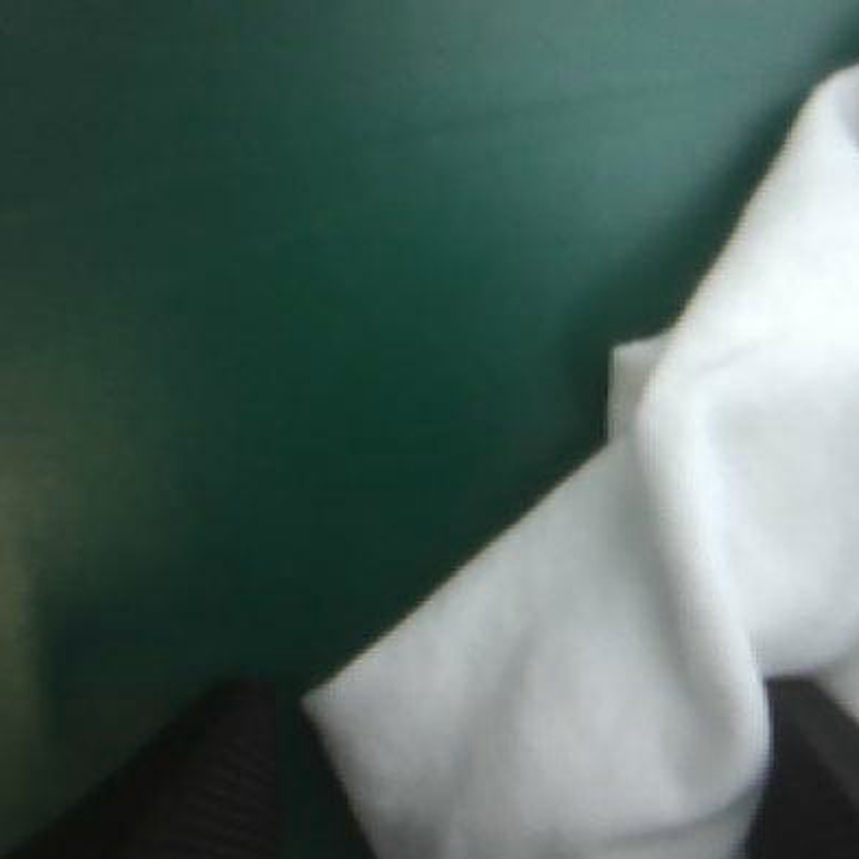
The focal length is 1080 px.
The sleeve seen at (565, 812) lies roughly 0.5 in from the fingertips.
